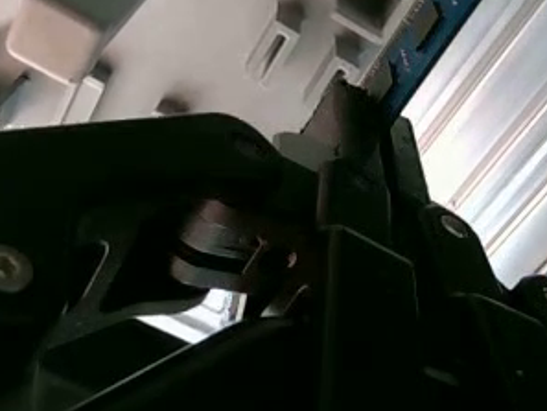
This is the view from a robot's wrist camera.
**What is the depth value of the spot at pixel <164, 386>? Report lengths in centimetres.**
7.6

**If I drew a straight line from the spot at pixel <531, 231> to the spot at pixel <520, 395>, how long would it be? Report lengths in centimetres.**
38.9

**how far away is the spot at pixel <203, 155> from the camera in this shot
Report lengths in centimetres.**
11.1

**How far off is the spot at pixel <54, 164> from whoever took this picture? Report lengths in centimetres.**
9.5

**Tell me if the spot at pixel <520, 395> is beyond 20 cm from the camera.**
No

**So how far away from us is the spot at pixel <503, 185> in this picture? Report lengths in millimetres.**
436

